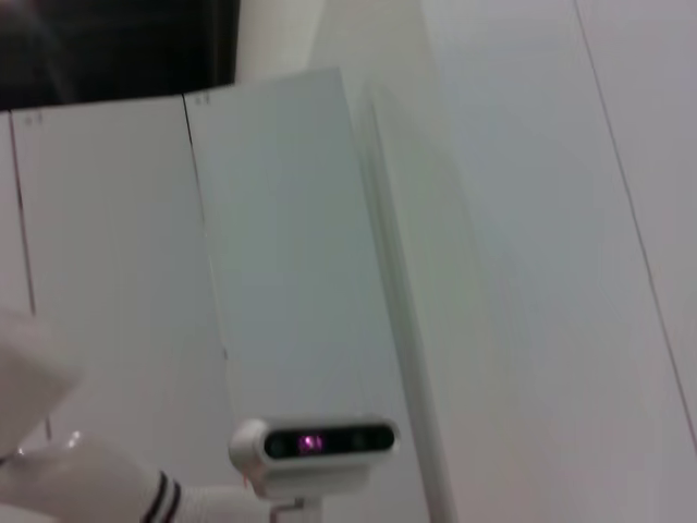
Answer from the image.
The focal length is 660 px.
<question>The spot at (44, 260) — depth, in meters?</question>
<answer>1.106</answer>
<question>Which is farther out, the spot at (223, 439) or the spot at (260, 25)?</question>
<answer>spot at (260, 25)</answer>
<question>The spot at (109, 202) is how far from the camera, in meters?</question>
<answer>1.156</answer>
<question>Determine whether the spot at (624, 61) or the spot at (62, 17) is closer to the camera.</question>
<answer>spot at (624, 61)</answer>
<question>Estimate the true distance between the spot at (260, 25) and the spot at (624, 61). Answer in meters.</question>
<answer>1.621</answer>
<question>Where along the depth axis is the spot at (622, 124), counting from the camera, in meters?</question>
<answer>0.604</answer>
